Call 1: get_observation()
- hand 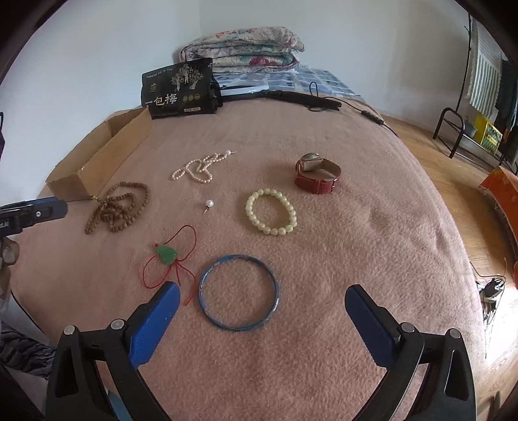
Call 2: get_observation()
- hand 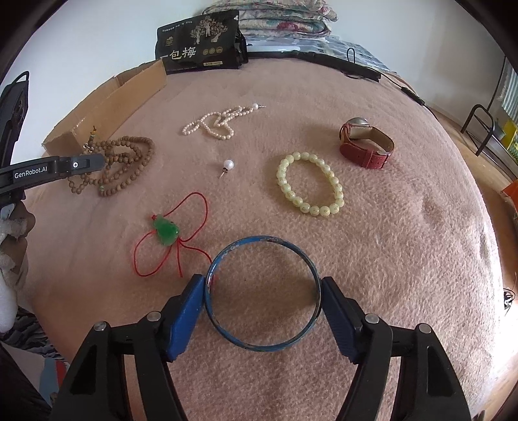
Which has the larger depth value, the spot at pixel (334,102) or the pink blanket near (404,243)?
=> I'd go with the spot at pixel (334,102).
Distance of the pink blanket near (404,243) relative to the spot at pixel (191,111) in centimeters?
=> Looks like 28.5 centimeters.
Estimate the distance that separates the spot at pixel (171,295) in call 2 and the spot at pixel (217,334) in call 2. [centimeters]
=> Close to 4.0 centimeters.
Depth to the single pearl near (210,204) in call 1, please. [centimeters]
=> 22.2 centimeters.
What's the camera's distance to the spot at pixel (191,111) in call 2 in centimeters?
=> Roughly 22.7 centimeters from the viewpoint.
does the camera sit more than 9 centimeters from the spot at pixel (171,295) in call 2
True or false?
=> True
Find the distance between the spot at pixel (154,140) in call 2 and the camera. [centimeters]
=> About 20.0 centimeters from the camera.
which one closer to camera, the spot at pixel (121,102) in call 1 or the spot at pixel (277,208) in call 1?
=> The spot at pixel (277,208) in call 1.
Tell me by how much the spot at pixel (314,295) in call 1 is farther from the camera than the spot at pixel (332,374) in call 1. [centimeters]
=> Approximately 4.5 centimeters.
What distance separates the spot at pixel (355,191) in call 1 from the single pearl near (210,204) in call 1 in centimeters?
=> Close to 18.3 centimeters.
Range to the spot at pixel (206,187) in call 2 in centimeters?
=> Looks like 15.9 centimeters.
